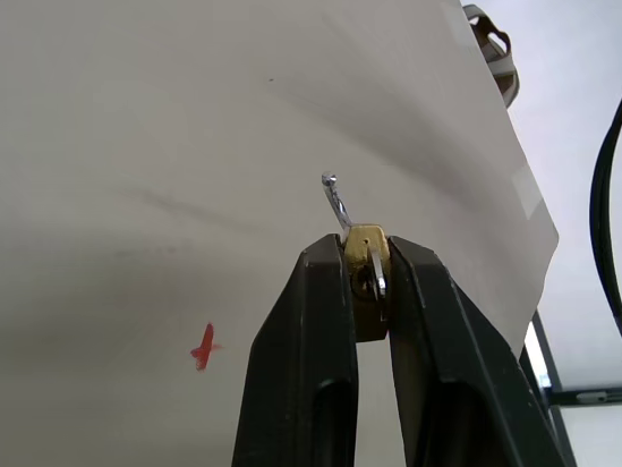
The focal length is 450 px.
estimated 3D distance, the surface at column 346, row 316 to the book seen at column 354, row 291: Not in this picture
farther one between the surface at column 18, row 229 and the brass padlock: The surface at column 18, row 229
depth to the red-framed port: Not in the image
